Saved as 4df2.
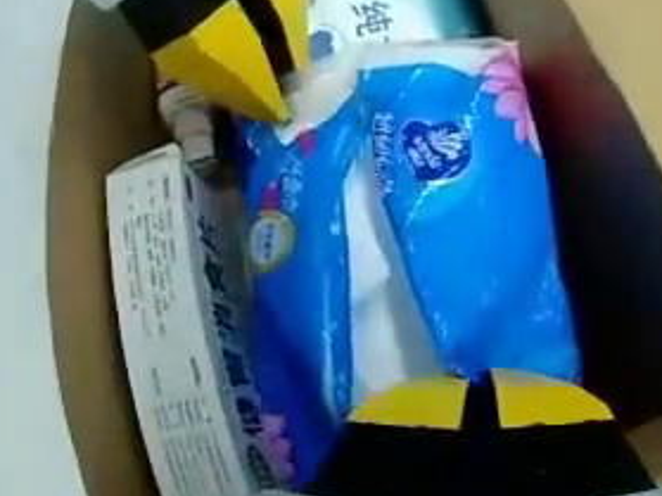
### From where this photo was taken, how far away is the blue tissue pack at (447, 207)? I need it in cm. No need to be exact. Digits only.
12

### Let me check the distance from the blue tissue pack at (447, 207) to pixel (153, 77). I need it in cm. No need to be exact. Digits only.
16

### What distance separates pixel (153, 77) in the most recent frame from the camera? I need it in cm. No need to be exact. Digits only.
21

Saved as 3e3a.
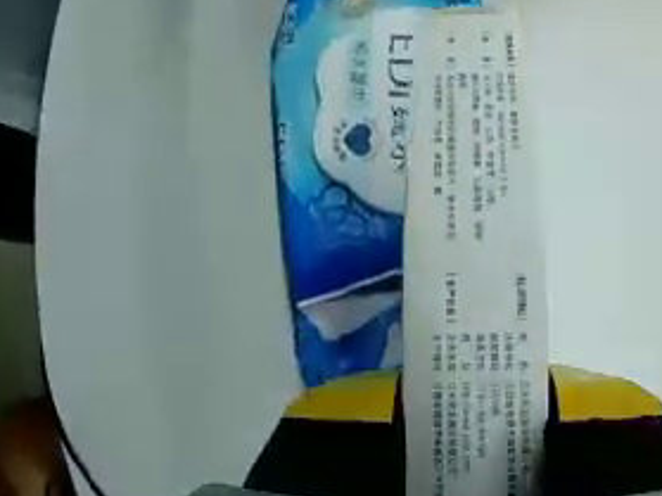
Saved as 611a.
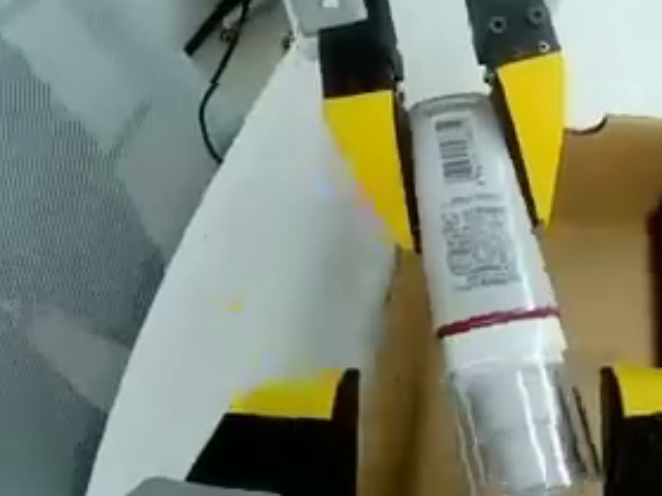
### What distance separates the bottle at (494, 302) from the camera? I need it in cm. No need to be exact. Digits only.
10

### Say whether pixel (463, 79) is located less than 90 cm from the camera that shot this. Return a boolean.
true

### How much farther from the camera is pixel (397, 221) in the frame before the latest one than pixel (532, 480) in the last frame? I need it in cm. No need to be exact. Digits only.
16

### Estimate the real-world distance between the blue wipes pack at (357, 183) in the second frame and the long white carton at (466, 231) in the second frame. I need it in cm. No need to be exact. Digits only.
15

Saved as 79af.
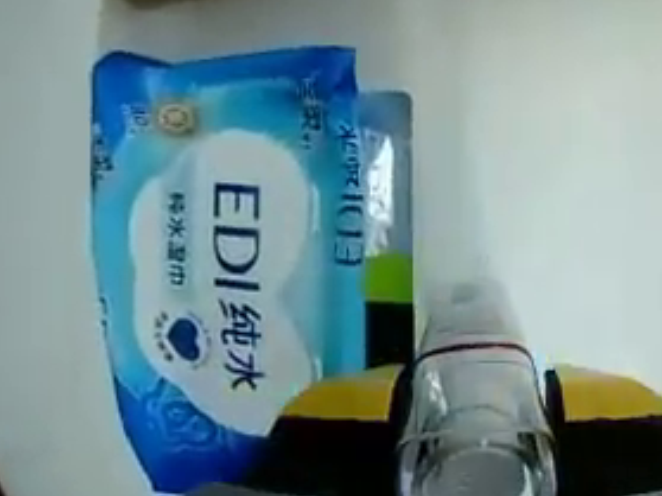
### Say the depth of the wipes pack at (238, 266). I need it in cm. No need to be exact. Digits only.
17

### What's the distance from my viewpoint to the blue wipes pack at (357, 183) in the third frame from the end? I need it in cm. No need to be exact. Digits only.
24

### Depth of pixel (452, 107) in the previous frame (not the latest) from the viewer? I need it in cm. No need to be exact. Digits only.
14

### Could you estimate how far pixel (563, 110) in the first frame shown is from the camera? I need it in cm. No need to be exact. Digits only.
13

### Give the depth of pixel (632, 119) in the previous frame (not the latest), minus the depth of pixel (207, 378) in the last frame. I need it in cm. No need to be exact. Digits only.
3

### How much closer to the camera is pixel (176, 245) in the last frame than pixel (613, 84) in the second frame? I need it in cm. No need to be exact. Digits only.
8

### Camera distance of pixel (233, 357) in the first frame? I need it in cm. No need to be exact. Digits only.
15

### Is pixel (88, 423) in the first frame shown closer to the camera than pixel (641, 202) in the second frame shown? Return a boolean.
true

